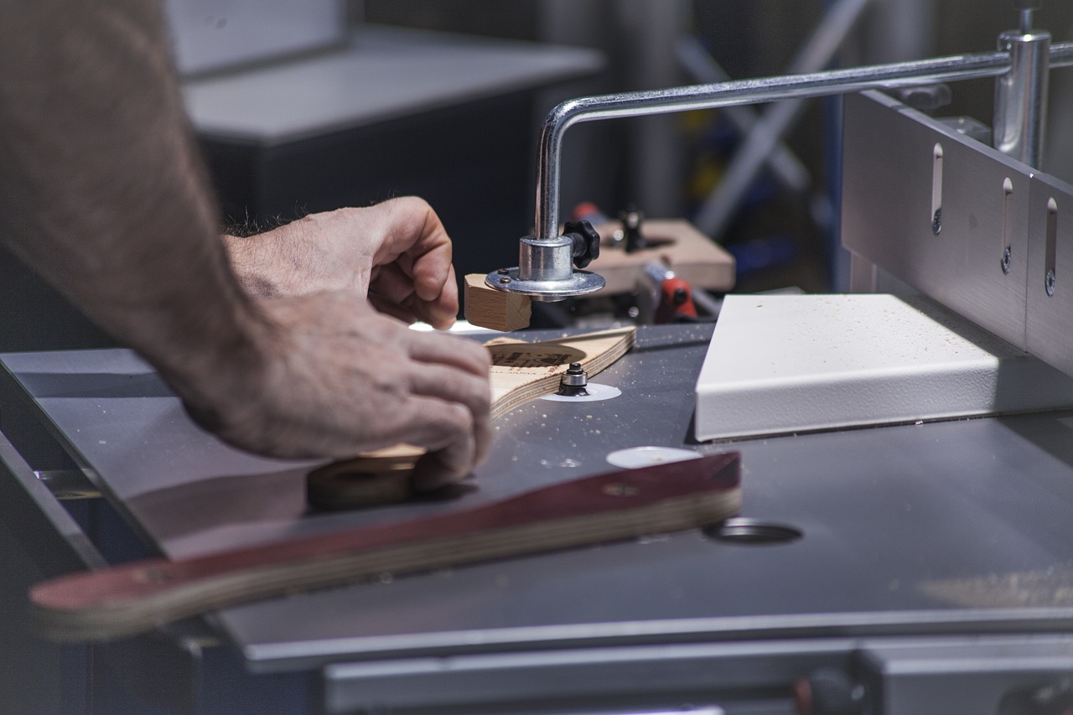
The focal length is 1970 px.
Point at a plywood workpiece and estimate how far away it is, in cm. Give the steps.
Pixel: (395, 549)
Edges: (35, 613), (738, 484)
Size in the image = sqrt((738 - 35)^2 + (613 - 484)^2) = 715 px
Actual size ≈ 36.0 cm
Depth = focal length * actual size / size in the image = 1970 * 36.0 / 715 = 99.2 cm
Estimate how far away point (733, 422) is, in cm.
116.6
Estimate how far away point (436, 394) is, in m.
1.054
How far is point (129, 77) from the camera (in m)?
0.980
